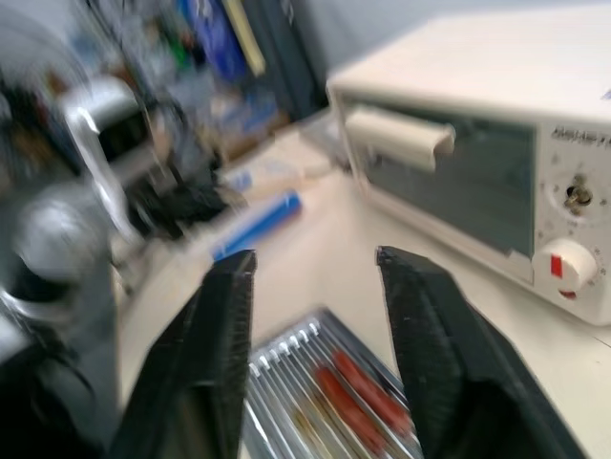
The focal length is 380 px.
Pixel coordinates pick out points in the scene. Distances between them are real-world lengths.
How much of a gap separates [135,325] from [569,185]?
0.51m

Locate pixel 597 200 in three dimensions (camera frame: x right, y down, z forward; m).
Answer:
(0.188, -0.017, 0.236)

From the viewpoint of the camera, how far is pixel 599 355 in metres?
0.30

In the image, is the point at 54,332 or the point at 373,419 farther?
the point at 54,332

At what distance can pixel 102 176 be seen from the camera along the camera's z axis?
276 mm

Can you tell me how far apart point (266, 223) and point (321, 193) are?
13.9cm

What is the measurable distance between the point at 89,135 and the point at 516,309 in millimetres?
388

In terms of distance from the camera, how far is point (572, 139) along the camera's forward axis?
229 millimetres

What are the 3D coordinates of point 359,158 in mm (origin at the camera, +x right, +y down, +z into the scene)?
(79, -92, 501)

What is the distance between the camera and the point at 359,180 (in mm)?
525

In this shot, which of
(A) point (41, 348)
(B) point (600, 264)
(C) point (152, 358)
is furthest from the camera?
(A) point (41, 348)

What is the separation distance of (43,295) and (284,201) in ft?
1.03

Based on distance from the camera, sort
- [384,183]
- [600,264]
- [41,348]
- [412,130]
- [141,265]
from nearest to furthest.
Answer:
[600,264] → [412,130] → [41,348] → [384,183] → [141,265]

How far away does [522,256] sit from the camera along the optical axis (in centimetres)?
32.4

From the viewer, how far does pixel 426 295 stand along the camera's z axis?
0.07 metres

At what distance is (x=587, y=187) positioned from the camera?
237 millimetres

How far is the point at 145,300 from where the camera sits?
557 millimetres

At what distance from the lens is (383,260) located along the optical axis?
9.8cm

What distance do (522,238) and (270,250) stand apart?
1.113ft

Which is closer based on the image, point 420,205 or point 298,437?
point 298,437

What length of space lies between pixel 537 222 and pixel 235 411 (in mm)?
293

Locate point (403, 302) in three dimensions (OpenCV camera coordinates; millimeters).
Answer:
(23, 16, 82)
